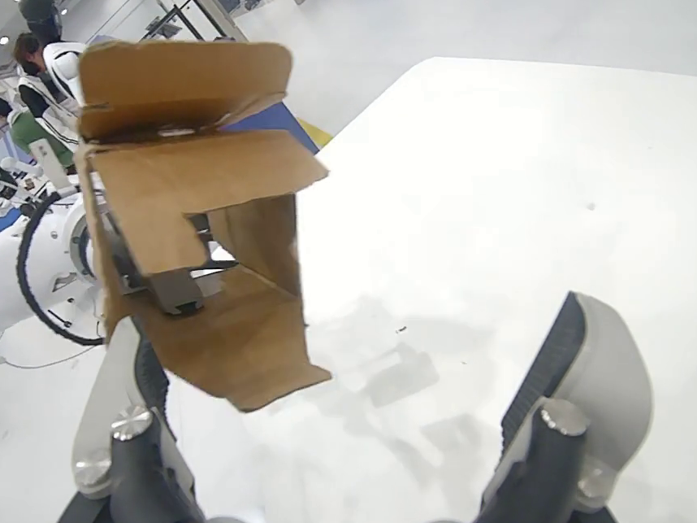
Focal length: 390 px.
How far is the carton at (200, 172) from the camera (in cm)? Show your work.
Physical span ≈ 13.0 cm
Endpoints: (198, 43), (205, 391)
Span in the image = √((205 - 198)² + (391 - 43)²) = 348 px
Depth = focal length × physical span / span in the image = 390 × 13.0 / 348 = 14.6 cm
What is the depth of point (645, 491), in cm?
22.5
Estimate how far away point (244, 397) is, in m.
0.159
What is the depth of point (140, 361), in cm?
10.2
